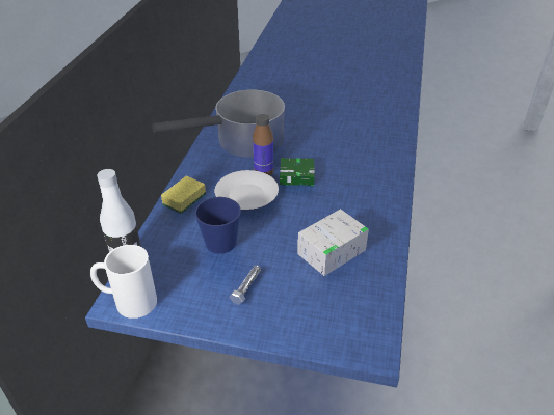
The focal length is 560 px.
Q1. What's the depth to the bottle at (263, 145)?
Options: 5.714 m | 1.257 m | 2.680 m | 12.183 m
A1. 1.257 m

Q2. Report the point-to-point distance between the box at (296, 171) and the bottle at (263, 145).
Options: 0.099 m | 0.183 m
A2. 0.099 m

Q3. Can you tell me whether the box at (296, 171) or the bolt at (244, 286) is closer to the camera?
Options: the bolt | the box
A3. the bolt

